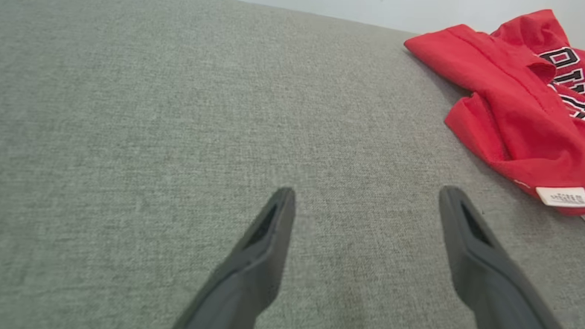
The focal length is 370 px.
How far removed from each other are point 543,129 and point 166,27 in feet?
0.878

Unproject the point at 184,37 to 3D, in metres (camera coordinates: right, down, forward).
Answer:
(-0.074, -0.088, 0.268)

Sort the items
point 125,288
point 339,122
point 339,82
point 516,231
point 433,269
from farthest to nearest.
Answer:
point 339,82, point 339,122, point 516,231, point 433,269, point 125,288

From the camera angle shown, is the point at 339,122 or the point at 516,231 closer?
the point at 516,231

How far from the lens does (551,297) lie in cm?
16.1

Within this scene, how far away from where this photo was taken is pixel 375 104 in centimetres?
24.6

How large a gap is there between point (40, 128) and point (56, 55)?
0.066m

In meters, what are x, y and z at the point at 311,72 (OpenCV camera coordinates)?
(0.013, -0.065, 0.262)

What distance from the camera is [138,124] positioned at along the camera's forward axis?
190 millimetres

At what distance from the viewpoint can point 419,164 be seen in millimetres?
207

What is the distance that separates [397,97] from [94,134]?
18.5cm

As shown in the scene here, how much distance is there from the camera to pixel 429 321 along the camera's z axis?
0.475 ft

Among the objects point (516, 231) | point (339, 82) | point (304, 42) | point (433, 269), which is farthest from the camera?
point (304, 42)

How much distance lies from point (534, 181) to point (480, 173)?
0.102 ft

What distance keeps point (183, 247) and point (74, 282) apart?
3.6 centimetres

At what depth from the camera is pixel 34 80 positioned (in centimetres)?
20.3

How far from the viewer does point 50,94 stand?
19.7 cm

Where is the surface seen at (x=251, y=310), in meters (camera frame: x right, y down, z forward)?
(-0.009, 0.031, 0.079)

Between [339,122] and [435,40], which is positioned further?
[435,40]

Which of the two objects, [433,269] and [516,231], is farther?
[516,231]

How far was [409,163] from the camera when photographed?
0.206m

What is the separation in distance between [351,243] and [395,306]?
32mm

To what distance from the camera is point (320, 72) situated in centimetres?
26.5
